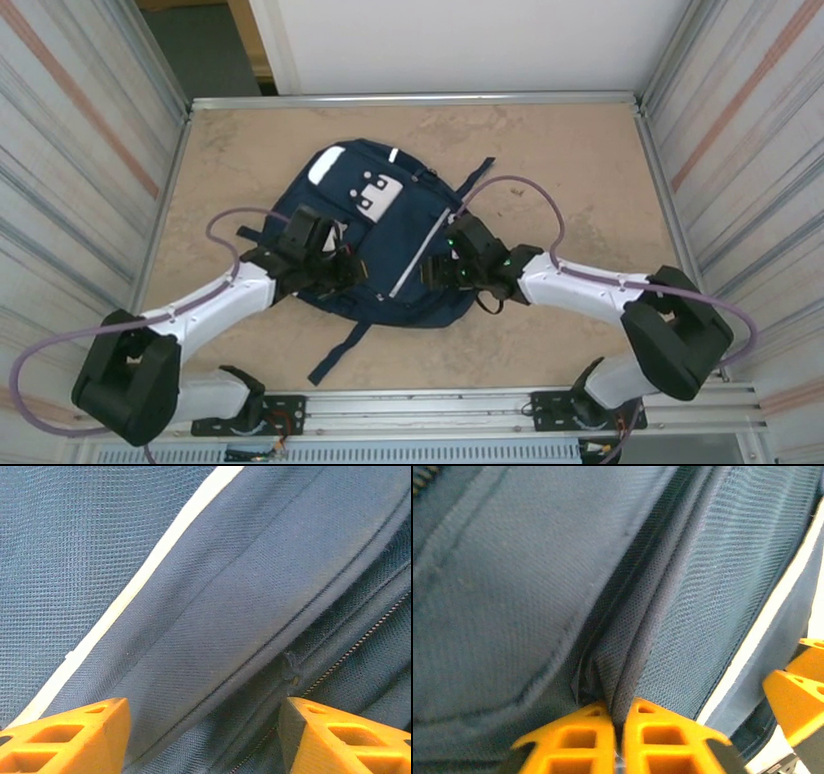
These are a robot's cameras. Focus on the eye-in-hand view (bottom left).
Robot, how far are your fingertips from the zipper at pixel (347, 655) in millimeters?
57 millimetres in a straight line.
